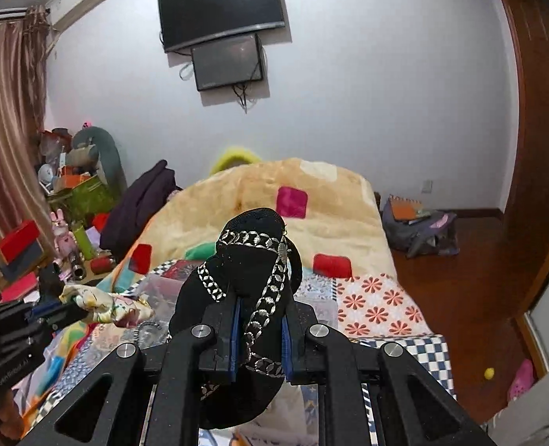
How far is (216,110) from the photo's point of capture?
4.370 ft

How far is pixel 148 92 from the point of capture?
127.2 cm

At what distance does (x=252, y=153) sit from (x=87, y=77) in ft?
4.790

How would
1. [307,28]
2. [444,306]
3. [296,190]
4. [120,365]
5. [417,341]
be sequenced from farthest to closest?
1. [307,28]
2. [444,306]
3. [296,190]
4. [417,341]
5. [120,365]

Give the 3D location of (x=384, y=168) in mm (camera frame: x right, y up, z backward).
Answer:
(710, 347, -1422)

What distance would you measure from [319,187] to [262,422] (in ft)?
1.999

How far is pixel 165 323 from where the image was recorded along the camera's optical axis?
313mm

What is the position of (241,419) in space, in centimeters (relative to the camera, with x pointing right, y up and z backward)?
(-1.3, -9.0, -8.3)

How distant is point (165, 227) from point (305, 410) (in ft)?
2.126

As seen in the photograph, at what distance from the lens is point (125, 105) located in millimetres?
1317

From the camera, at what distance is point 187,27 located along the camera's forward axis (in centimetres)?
99.1

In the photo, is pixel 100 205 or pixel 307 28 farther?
pixel 100 205

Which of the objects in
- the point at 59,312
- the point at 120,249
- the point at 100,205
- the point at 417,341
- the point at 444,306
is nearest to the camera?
the point at 59,312

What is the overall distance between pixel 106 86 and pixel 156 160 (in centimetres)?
72.8

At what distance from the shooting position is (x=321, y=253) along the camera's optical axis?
21.64 inches

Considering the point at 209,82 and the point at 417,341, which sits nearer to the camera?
the point at 417,341

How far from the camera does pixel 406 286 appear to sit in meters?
1.063

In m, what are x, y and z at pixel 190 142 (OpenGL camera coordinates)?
(-0.535, 0.521, -1.450)

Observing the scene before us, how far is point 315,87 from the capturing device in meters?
1.219

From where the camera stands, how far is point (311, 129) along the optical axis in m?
1.355

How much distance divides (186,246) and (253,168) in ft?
1.017

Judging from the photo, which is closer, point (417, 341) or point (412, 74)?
point (417, 341)

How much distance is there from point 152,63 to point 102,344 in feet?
5.250
